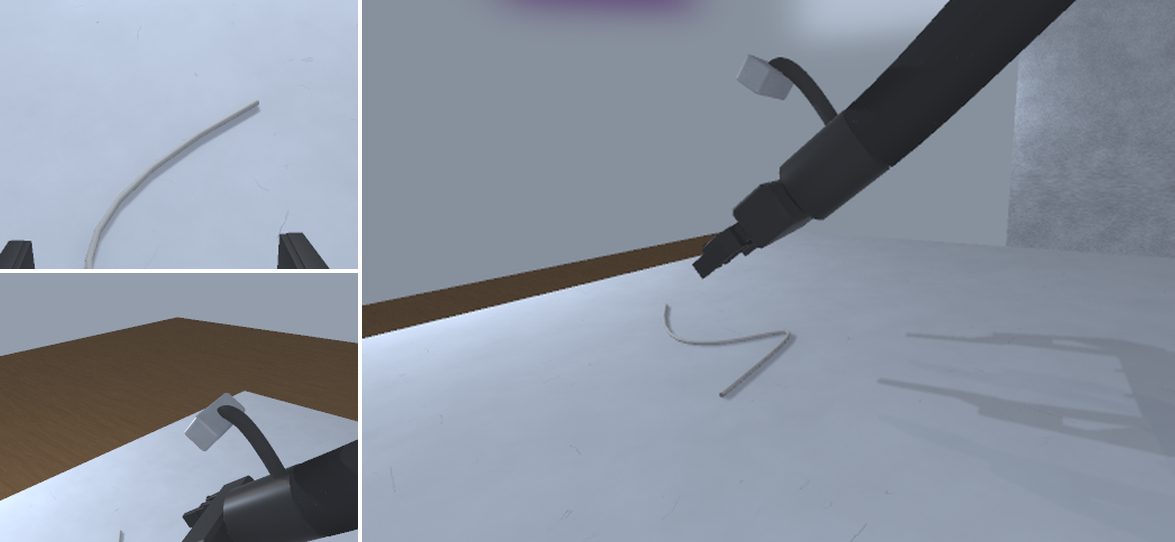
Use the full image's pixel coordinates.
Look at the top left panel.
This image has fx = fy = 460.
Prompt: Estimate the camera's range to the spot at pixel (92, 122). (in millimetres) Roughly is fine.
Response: 293

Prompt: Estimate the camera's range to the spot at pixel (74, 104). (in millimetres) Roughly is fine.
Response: 300

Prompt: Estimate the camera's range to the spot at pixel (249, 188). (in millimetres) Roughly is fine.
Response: 274

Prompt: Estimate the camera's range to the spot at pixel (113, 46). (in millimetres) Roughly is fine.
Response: 330

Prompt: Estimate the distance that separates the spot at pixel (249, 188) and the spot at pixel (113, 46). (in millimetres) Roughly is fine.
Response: 141

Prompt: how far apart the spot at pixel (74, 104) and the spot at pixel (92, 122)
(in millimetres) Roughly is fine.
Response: 19

